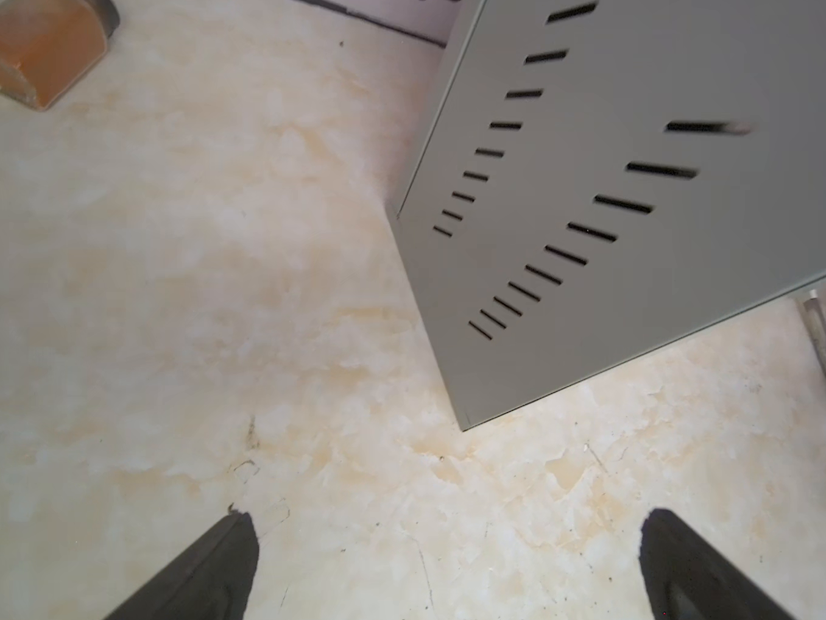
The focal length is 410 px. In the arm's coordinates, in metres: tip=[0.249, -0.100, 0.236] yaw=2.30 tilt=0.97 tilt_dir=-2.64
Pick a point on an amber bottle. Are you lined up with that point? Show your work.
Amber bottle: pixel (38, 41)
Where the gripper would land if it went straight down: (336, 532)
Offset right in the picture ≈ -0.256 m
Offset up in the picture ≈ 0.301 m
Picture right, in the arm's axes = (cos(yaw), sin(yaw)) = (cos(2.30), sin(2.30)) = (-0.666, 0.746)
Picture up, in the arm's axes = (-sin(yaw), cos(yaw)) = (-0.746, -0.666)
Move = offset right × picture right + offset up × picture up = -0.256 × (-0.666, 0.746) + 0.301 × (-0.746, -0.666) = (-0.054, -0.391) m
Goal = tip + move = (0.249, -0.100) + (-0.054, -0.391) = (0.195, -0.491) m
Distance to move = √((-0.054)² + (-0.391)²) = 0.395 m
Lined up (within 0.02 m)? 0.395 ≥ 0.02, so no
